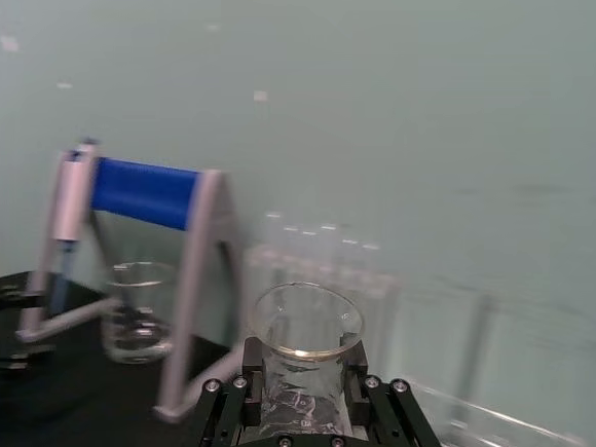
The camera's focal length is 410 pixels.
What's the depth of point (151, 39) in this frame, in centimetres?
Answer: 56.0 centimetres
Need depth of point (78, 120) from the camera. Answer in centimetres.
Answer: 67.8 centimetres
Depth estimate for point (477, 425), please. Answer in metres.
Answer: 0.413 metres
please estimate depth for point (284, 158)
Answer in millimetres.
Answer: 489 millimetres
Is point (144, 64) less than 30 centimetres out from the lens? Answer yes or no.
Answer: no
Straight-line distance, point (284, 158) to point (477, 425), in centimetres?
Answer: 35.4 centimetres
